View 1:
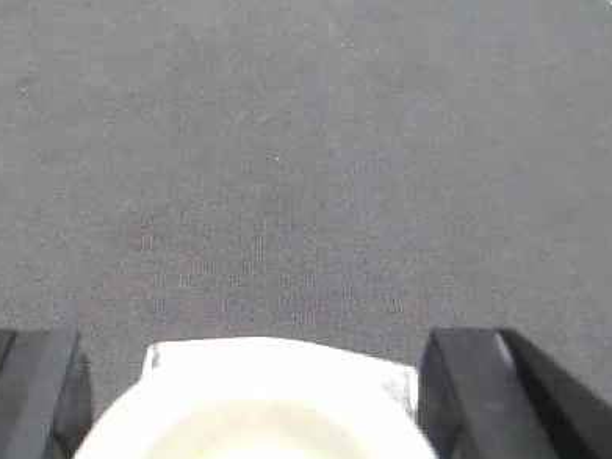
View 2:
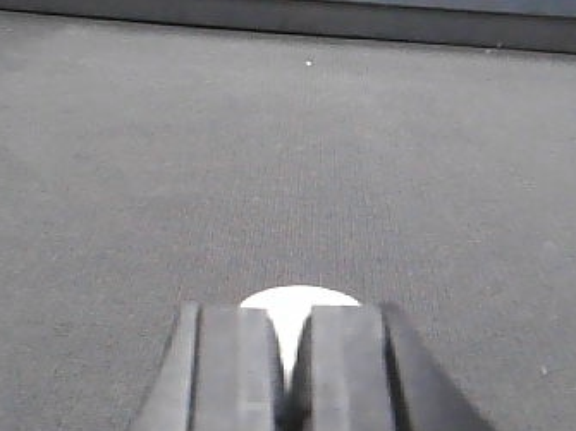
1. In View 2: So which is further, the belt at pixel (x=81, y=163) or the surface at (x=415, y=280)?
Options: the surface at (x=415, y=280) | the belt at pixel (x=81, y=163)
the belt at pixel (x=81, y=163)
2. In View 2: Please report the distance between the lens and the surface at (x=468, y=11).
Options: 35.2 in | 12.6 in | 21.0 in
35.2 in
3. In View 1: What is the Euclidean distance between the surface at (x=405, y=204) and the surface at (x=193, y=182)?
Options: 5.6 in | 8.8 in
5.6 in
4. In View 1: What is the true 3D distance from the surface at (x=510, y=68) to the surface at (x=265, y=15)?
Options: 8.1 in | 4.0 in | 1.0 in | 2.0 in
8.1 in
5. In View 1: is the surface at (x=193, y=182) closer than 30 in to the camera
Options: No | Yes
Yes
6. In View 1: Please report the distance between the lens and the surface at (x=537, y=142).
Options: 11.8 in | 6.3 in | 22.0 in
22.0 in
